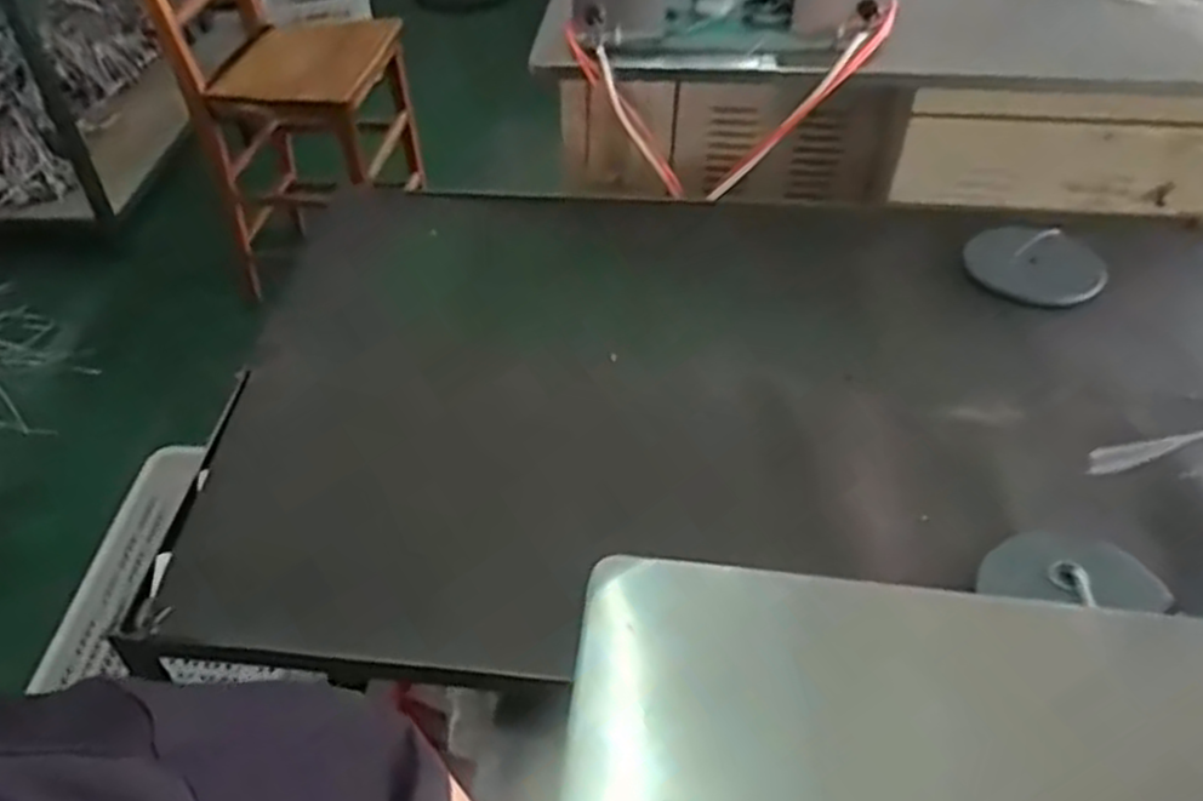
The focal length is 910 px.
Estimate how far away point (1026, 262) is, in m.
1.070
